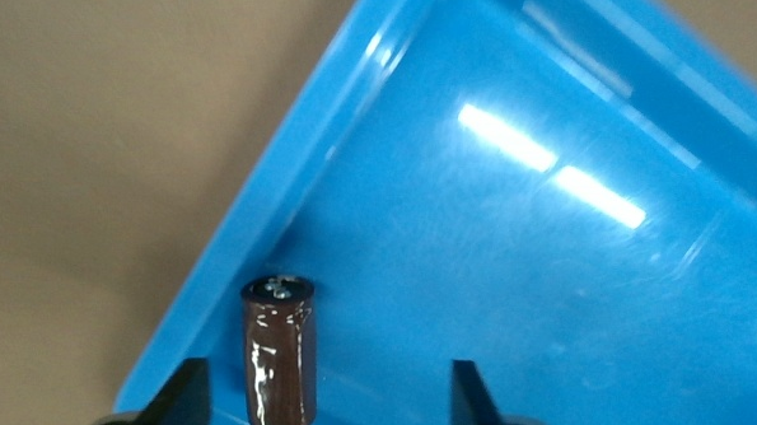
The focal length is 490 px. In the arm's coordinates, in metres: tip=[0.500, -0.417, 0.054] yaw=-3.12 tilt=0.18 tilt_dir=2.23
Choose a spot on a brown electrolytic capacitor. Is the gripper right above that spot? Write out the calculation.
Brown electrolytic capacitor: at (277, 303)
Going straight down, the gripper lands at: (323, 324)
Offset right in the image ≈ -0.016 m
Offset up in the image ≈ 0.026 m
Image right, in the arm's axes = (cos(yaw), sin(yaw)) = (cos(-3.12), sin(-3.12)) = (-1.000, -0.022)
Image up, in the arm's axes = (-sin(yaw), cos(yaw)) = (0.022, -1.000)
Move = offset right × image right + offset up × image up = -0.016 × (-1.000, -0.022) + 0.026 × (0.022, -1.000) = (0.017, -0.026) m
Target = tip + move = (0.500, -0.417) + (0.017, -0.026) = (0.517, -0.443) m
Length of the move = √(0.017² + (-0.026)²) = 0.031 m
Lined up (within 0.02 m)? 0.031 ≥ 0.02, so no
